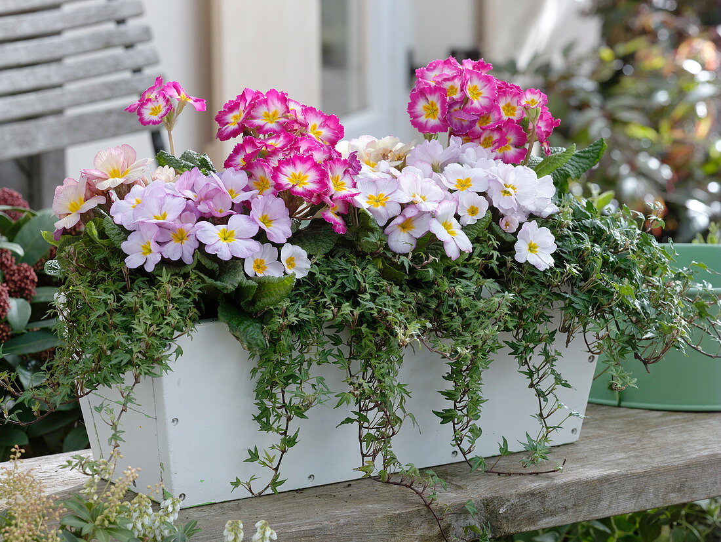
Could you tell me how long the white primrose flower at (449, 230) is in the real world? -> 5.2 cm
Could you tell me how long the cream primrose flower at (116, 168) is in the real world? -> 6.1 cm
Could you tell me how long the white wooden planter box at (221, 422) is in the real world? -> 47.9 cm
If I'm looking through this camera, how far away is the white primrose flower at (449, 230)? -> 111.1 cm
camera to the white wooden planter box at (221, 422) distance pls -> 109.3 cm
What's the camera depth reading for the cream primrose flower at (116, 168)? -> 109.7 cm
